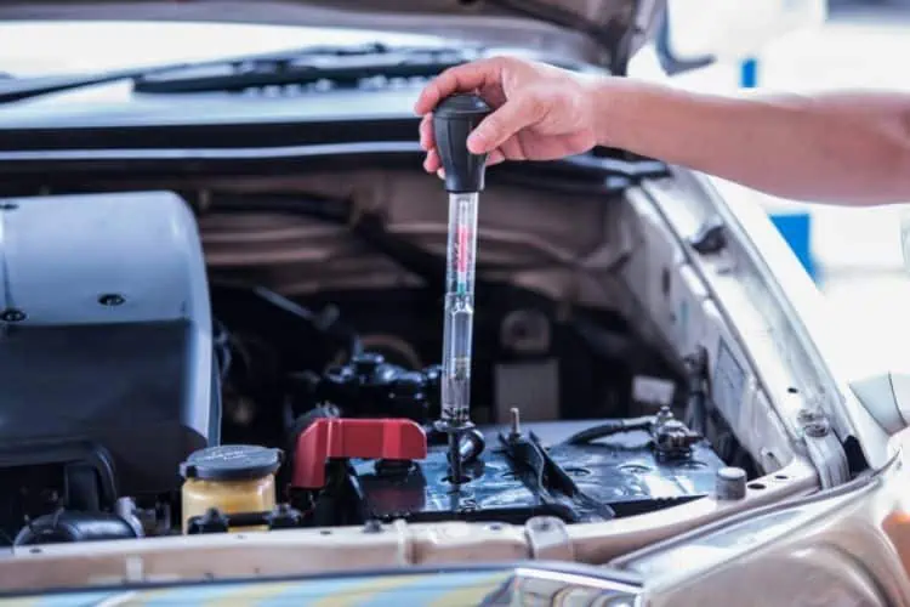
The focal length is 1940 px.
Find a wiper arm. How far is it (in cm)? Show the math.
Position in the image: (306, 72)
Edge pixels: (136, 84), (478, 55)
Size in pixels = sqrt((478 - 136)^2 + (84 - 55)^2) = 343 px
True size: about 35.1 cm
Distance = focal length * true size / size in pixels = 1940 * 35.1 / 343 = 198.5 cm
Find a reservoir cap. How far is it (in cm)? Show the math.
Position in the image: (232, 463)
Edge pixels: (180, 466), (282, 459)
Size in pixels = sqrt((282 - 180)^2 + (466 - 459)^2) = 102 px
True size: about 7.0 cm
Distance = focal length * true size / size in pixels = 1940 * 7.0 / 102 = 133.1 cm
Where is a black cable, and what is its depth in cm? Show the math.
Position in the image: (610, 430)
Edge pixels: (566, 441), (653, 419)
Size in pixels = sqrt((653 - 566)^2 + (441 - 419)^2) = 90 px
True size: about 7.1 cm
Distance = focal length * true size / size in pixels = 1940 * 7.1 / 90 = 153.0 cm
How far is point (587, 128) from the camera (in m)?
1.461
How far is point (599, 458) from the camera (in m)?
1.473
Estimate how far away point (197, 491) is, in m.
1.312
